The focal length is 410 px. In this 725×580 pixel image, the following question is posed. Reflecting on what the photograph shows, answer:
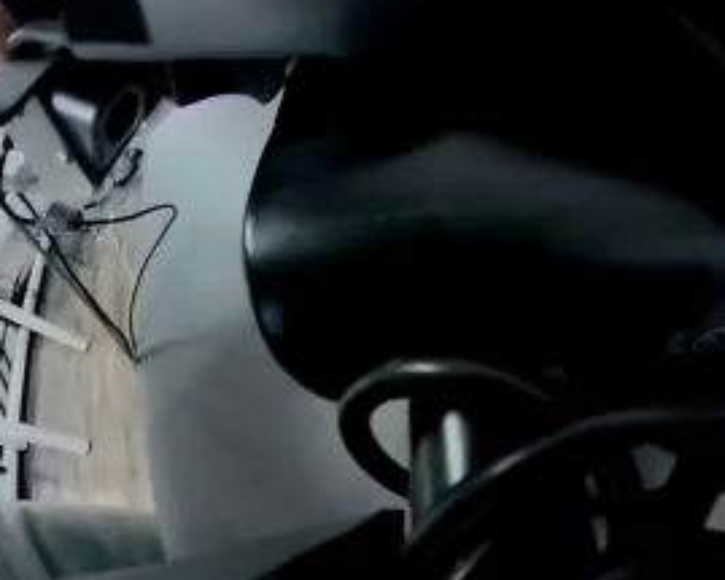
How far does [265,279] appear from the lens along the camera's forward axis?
8.8 cm

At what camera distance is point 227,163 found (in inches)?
13.70

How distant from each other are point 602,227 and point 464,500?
2.23 inches

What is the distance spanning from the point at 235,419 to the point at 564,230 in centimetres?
19.9

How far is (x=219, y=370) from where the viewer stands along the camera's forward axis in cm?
24.0

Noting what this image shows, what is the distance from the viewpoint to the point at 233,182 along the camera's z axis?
12.85 inches

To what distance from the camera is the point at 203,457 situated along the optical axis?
0.221 metres

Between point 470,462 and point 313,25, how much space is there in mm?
87

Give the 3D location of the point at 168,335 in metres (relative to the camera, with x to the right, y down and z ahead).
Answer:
(-0.137, 0.030, 0.291)

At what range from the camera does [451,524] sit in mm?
68

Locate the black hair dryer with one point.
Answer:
(499, 246)

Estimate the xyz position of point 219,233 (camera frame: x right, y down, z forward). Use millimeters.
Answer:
(-104, -40, 303)

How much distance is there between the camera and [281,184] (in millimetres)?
88

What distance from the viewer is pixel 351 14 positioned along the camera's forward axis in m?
0.066
